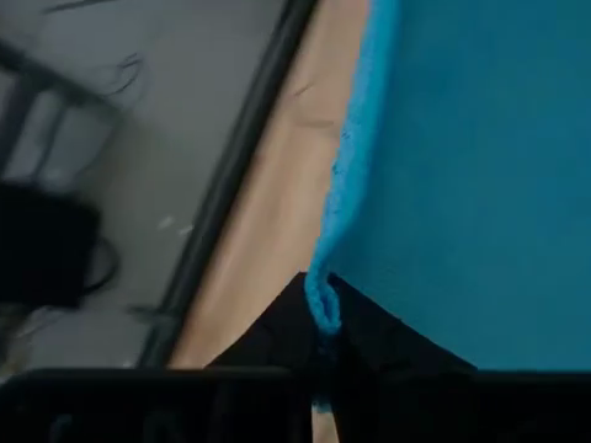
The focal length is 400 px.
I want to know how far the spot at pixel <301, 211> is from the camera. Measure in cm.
45.5 centimetres.
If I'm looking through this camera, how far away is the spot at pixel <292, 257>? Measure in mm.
442 millimetres.
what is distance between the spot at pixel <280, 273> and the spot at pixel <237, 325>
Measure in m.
0.079 metres.
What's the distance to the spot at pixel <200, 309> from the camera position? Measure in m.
0.488 metres.
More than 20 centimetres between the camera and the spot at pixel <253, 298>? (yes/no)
Yes.
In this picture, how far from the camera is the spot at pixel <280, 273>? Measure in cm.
44.4 centimetres.
